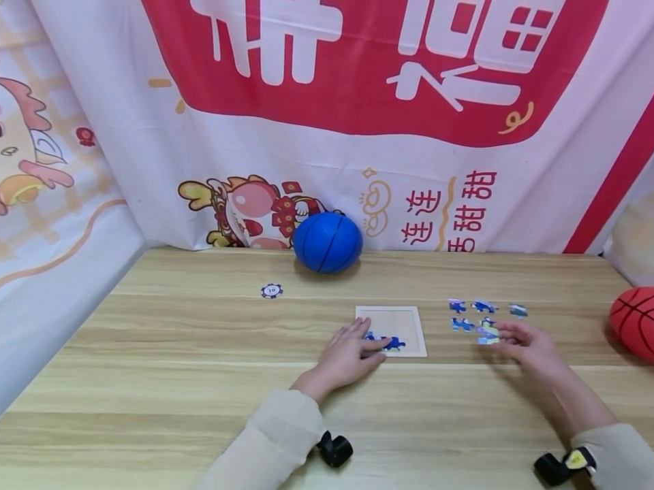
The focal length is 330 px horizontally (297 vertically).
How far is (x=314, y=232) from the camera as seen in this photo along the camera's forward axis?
60.1cm

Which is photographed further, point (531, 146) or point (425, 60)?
point (531, 146)

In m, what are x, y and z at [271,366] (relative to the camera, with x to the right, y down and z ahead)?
(-0.081, 0.199, 0.494)

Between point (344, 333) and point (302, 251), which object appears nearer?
point (344, 333)

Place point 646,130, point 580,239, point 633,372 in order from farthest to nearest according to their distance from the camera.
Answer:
1. point 580,239
2. point 646,130
3. point 633,372

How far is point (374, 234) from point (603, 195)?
47.0 cm

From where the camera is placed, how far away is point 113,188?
26.48 inches

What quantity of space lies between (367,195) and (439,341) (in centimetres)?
33.1

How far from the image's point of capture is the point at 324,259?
0.596m

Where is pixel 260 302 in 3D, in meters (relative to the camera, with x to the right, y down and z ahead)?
(-0.118, 0.115, 0.609)

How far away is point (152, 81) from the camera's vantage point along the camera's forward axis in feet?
1.816

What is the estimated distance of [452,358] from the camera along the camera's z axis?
48.9cm

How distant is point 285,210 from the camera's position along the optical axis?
0.694 meters

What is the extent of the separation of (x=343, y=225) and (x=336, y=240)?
36mm

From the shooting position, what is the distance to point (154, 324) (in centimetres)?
57.8

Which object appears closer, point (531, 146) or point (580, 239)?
point (531, 146)

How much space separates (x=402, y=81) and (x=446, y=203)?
0.896ft

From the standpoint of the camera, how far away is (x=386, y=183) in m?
0.634

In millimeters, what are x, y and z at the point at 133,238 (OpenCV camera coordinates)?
(-390, -14, 712)

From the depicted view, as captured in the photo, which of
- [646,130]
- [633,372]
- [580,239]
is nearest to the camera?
[633,372]

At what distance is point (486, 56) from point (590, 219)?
44.0cm

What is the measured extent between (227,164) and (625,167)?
751mm

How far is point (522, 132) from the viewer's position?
1.786ft
